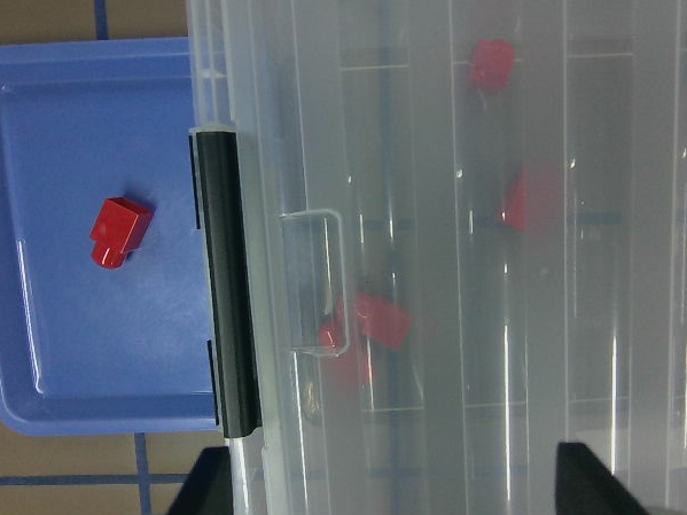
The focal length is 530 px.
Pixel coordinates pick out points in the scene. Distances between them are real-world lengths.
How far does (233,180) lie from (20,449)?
393 mm

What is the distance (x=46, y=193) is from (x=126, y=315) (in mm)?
128

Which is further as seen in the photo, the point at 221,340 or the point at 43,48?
the point at 43,48

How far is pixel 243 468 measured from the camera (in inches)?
12.32

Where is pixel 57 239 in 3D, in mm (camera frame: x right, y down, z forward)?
(-254, -16, 475)

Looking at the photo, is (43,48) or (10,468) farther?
(10,468)

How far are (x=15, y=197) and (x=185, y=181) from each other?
0.151m

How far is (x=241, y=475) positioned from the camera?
312 millimetres

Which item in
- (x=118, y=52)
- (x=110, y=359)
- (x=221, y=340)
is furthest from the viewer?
(x=110, y=359)

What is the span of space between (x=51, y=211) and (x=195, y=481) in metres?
0.423

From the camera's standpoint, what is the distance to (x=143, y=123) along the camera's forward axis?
1.512 ft

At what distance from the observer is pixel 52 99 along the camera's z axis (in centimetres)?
45.9

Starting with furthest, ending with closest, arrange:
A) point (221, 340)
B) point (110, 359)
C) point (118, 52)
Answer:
point (110, 359)
point (118, 52)
point (221, 340)

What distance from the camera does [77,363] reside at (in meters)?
0.489

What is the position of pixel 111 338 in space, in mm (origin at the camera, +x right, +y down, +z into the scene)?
(-211, 74, 486)

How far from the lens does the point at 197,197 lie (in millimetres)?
301

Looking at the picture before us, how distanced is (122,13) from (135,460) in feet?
1.315

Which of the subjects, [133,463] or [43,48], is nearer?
[43,48]

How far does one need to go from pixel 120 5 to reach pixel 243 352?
1.078 feet

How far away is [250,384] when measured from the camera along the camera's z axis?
0.309m

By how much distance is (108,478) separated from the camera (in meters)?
0.506

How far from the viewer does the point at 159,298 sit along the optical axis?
480 mm

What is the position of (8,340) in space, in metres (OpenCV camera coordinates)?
(-0.296, 0.073, 0.472)
